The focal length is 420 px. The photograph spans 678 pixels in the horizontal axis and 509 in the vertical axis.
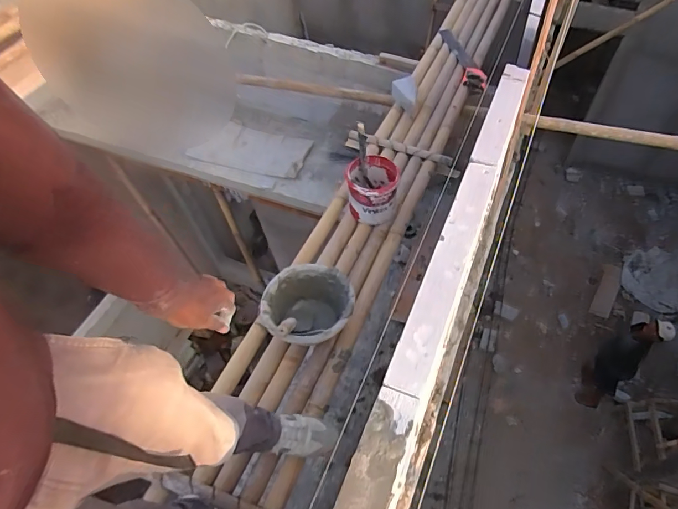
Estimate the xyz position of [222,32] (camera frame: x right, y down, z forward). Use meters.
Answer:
(-0.625, -1.225, 2.460)

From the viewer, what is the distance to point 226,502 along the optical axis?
1079 millimetres

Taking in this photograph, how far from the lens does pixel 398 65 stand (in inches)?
85.36

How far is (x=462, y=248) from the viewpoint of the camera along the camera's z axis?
854mm

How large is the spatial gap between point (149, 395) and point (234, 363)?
73.3cm

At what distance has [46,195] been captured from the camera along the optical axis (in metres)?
0.367

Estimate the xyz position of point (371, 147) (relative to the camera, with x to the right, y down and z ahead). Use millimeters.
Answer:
(142, -444, 1746)

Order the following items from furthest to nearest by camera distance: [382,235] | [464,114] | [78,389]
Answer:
[464,114], [382,235], [78,389]

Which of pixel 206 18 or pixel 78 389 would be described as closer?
pixel 78 389

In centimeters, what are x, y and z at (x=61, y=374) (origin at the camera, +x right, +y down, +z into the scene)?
(-30.3, 13.3, 51.5)

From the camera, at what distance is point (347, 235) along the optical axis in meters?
1.561

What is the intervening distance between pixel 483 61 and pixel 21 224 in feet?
6.897

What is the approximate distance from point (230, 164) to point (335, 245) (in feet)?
4.365

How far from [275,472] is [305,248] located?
741 mm

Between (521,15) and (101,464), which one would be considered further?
(521,15)

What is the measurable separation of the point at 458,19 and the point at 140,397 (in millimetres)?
2672

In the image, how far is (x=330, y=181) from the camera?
2570 millimetres

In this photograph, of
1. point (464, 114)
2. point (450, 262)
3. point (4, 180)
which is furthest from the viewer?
point (464, 114)

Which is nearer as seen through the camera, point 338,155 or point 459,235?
point 459,235

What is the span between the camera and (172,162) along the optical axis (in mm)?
2641

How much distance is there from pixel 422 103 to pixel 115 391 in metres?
1.849

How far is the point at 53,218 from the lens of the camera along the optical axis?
15.76 inches

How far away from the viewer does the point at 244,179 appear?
101.08 inches
